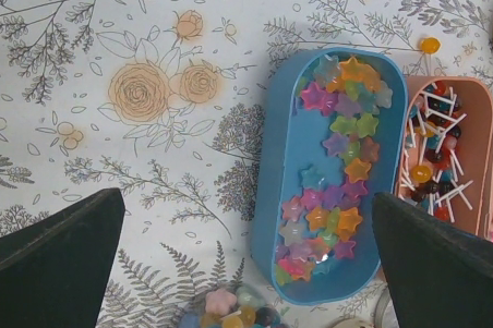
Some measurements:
### How far should the end effector advance along its axis to be level with the blue tray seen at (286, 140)?
Options: 37.6 cm | 10.4 cm | 19.8 cm | 71.4 cm
10.4 cm

### to reach the blue tray do the jaws go right?
Options: No | Yes
Yes

